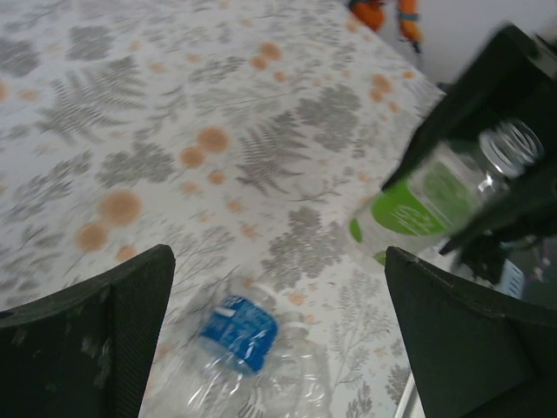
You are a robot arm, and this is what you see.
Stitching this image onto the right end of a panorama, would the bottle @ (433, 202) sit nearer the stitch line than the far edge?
no
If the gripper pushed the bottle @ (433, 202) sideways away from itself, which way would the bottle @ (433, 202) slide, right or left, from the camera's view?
right
